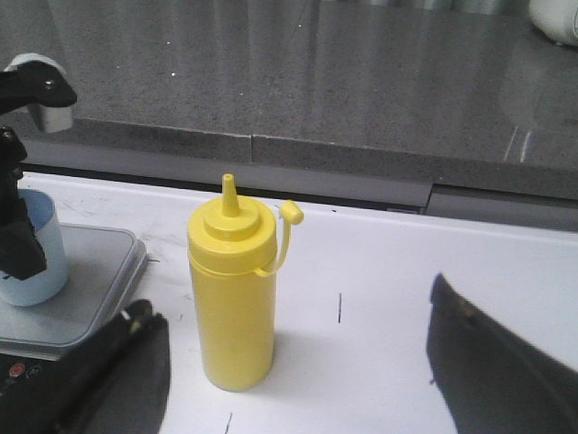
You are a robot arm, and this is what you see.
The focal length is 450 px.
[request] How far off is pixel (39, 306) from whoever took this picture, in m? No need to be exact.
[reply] Approximately 0.40 meters.
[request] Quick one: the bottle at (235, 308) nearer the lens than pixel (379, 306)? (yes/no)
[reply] Yes.
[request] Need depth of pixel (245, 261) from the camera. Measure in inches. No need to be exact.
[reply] Approximately 11 inches.
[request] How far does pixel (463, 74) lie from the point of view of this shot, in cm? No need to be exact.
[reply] Approximately 71 centimeters.
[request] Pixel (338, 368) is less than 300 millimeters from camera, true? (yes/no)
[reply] No.
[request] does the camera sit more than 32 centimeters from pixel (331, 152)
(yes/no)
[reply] Yes.
